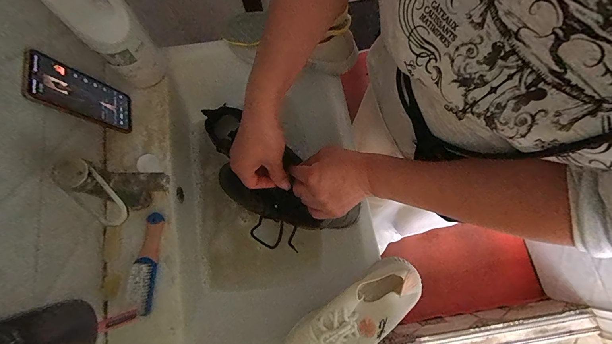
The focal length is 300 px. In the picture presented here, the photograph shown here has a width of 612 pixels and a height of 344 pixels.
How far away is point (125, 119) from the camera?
0.562 meters

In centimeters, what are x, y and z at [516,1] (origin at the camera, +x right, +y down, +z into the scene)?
(13.1, -10.6, 18.7)

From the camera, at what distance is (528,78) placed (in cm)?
20.7

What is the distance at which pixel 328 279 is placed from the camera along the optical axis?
0.596 m

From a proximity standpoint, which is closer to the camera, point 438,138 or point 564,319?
point 438,138

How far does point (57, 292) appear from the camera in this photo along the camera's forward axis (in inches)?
16.33

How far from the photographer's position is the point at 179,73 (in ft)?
2.061

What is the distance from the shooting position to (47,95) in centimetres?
44.5

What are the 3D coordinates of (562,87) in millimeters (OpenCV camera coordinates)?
(163, -53, 191)

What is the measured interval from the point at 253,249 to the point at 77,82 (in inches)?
16.72

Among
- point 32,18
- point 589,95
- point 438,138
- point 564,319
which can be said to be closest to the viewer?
point 589,95

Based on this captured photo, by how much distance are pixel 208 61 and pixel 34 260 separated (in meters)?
0.463

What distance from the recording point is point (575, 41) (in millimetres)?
173

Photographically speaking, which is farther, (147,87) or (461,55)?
(147,87)

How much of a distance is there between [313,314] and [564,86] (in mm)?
433

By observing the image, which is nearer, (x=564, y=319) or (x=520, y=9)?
(x=520, y=9)

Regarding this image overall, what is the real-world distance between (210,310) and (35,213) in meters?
0.318

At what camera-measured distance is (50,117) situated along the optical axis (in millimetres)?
453

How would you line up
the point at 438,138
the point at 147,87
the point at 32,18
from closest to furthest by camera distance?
the point at 438,138 < the point at 32,18 < the point at 147,87

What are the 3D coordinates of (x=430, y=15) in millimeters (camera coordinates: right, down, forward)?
(103, -130, 249)

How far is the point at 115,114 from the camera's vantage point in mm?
545

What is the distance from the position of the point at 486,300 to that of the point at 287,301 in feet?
3.723

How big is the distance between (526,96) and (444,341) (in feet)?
3.595
